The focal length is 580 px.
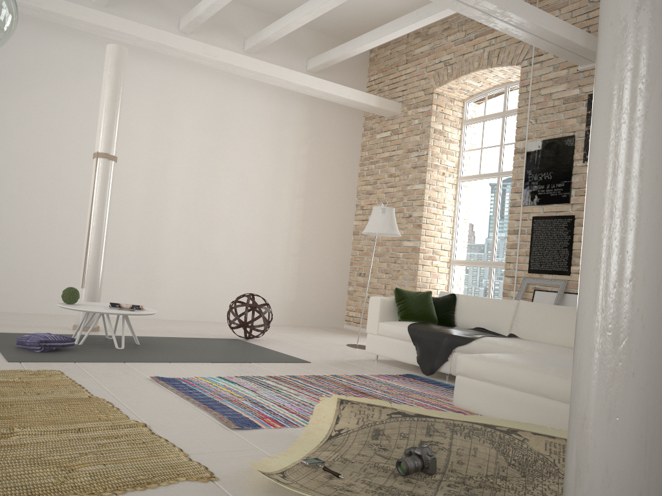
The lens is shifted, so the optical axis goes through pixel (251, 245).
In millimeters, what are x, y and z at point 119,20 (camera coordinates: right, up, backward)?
(-1572, 2674, -6851)

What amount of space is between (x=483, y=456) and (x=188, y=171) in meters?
6.29

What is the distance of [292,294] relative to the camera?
30.2ft

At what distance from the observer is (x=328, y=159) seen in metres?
9.50

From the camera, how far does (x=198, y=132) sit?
8.36 meters

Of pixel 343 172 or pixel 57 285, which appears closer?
pixel 57 285

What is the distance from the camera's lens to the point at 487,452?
8.83ft

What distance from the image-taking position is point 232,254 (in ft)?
28.4

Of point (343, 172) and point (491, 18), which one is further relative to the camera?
point (343, 172)

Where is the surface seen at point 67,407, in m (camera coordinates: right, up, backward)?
(-0.98, -0.86, -3.06)

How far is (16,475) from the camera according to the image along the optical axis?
2.08 metres

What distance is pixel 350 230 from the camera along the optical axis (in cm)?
975

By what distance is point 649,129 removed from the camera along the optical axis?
1.40 m

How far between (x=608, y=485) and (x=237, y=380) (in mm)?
3044

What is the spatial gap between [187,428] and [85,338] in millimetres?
2489

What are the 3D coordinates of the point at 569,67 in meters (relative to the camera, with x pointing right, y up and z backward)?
(3.70, 2.06, -6.69)

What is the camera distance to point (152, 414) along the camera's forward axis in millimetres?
3094

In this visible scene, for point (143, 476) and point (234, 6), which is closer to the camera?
point (143, 476)

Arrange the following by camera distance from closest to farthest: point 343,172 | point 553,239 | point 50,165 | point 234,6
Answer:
1. point 553,239
2. point 50,165
3. point 234,6
4. point 343,172

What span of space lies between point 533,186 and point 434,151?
1.89 metres

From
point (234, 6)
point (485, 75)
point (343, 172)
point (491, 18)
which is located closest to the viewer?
point (491, 18)

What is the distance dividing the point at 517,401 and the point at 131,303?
5.57 m

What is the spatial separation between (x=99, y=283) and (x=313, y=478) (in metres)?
4.32
